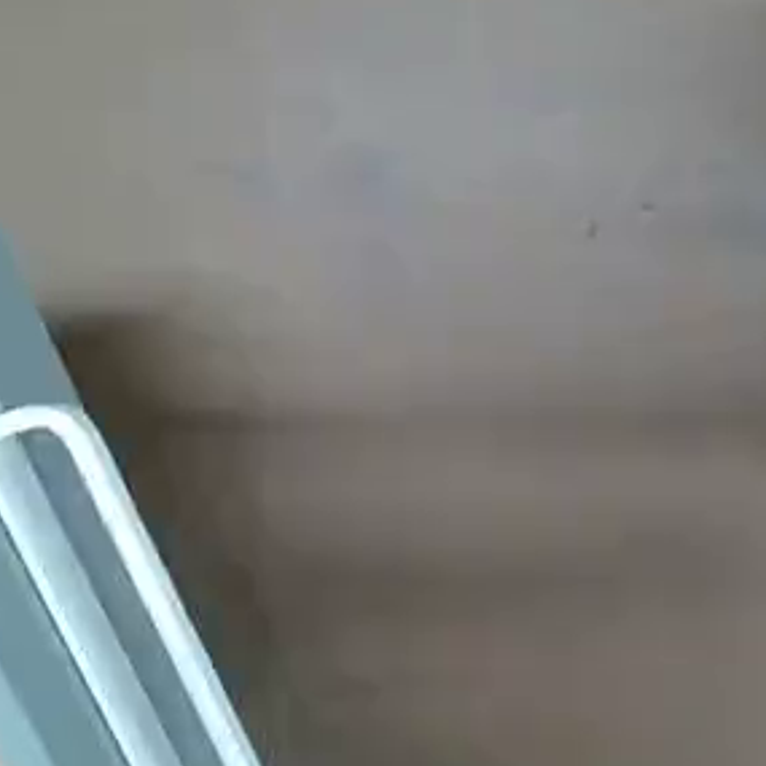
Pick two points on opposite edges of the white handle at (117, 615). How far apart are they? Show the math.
True size ~ 3.9 cm
Opposite edges: (65, 642), (173, 588)
Apparent size = sqrt((173 - 65)**2 + (642 - 588)**2) = 121 px
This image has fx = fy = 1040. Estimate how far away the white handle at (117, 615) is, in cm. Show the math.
Depth = focal length * true size / apparent size = 1040 * 3.9 / 121 = 33.5 cm
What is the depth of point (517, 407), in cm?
59.0
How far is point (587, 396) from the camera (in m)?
0.588
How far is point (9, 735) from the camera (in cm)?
31.2
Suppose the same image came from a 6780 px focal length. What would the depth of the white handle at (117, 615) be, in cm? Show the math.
Depth = focal length * true size / apparent size = 6780 * 3.9 / 121 = 218.5 cm
